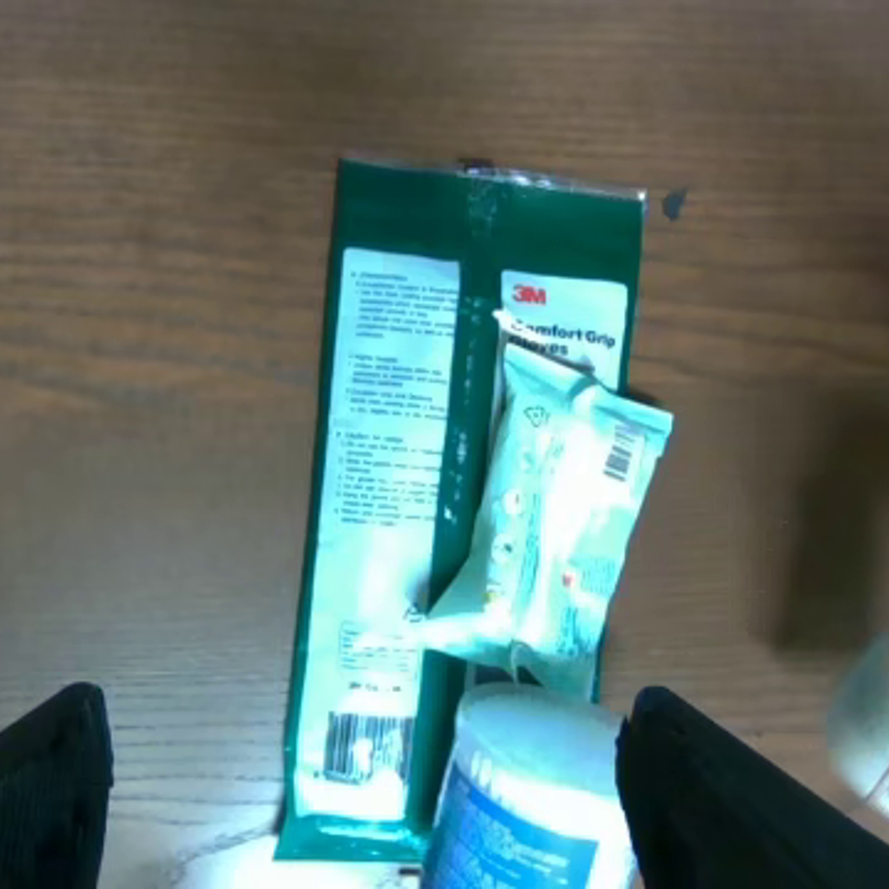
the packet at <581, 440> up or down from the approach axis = Down
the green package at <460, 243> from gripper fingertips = 0.29 m
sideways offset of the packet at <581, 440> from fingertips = Right: 0.09 m
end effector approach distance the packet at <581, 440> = 0.23 m
